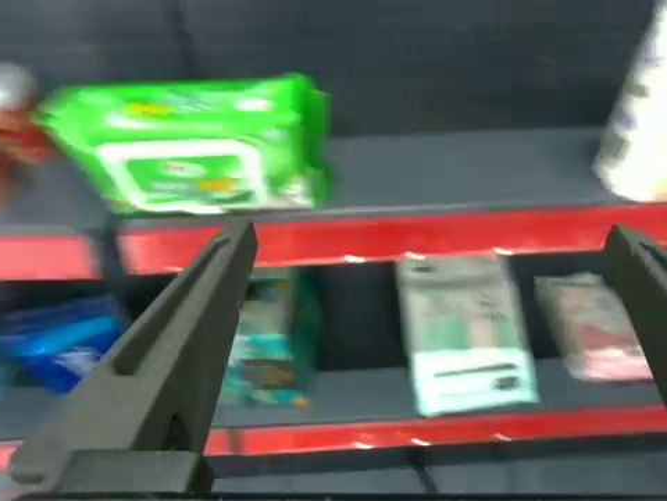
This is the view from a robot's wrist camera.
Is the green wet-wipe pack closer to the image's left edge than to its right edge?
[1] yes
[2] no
[1]

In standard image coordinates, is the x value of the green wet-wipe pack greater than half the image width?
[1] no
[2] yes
[1]

